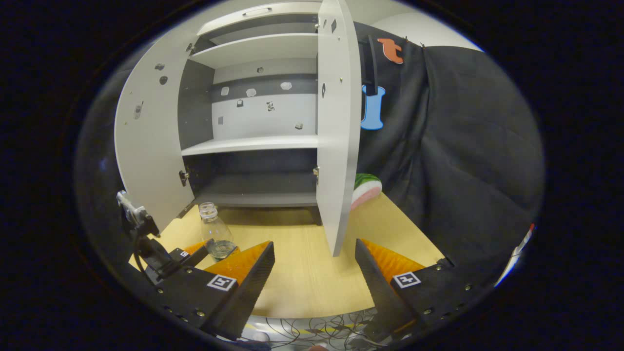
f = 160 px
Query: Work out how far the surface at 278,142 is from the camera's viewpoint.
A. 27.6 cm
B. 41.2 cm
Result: B
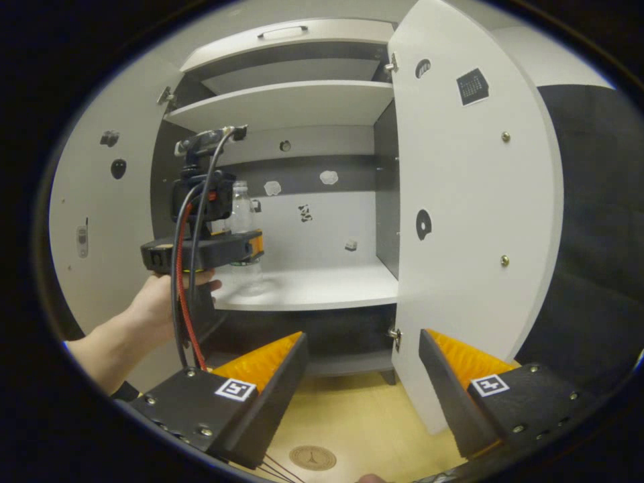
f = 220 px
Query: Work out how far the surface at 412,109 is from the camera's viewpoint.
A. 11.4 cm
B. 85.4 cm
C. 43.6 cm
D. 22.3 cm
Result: D
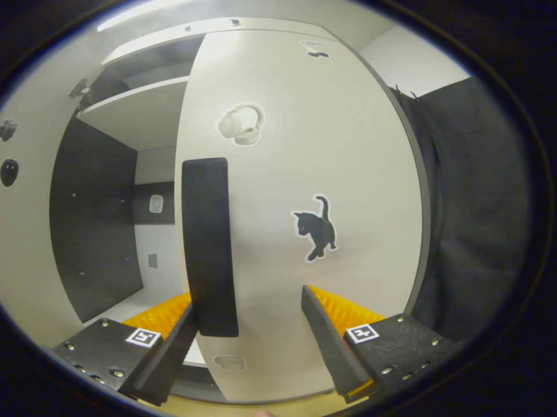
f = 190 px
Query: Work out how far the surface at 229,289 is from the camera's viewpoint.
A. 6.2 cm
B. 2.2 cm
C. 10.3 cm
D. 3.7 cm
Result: C
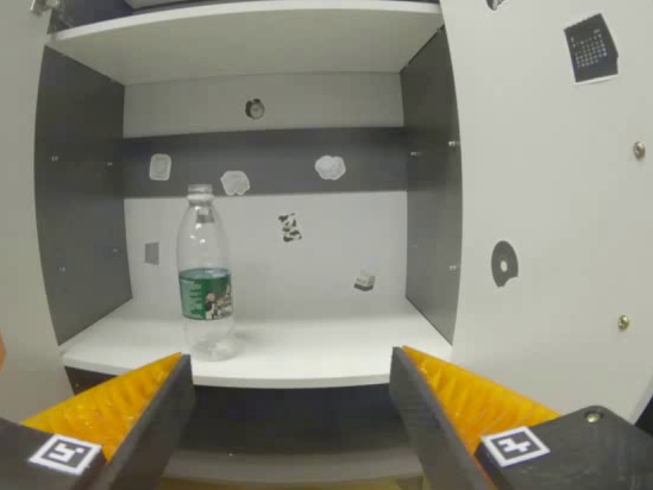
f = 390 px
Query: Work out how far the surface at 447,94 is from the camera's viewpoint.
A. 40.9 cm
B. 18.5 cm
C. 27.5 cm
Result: A
